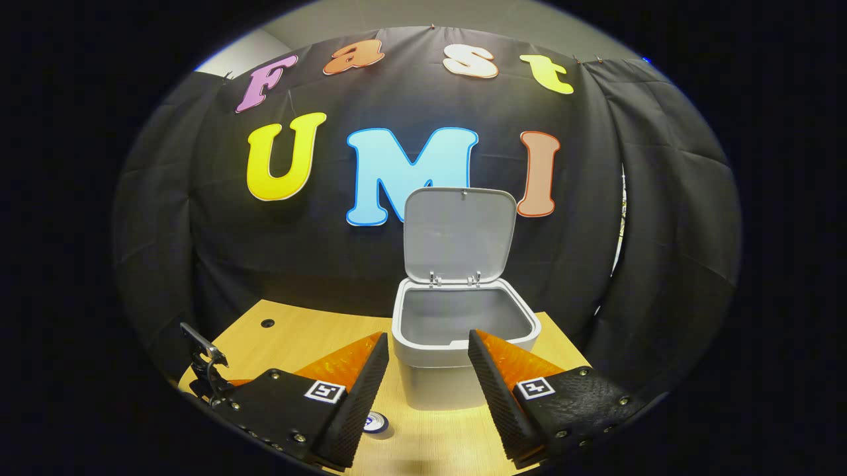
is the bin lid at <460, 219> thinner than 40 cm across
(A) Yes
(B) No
A
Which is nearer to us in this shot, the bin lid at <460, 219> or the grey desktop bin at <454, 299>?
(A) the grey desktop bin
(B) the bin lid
B
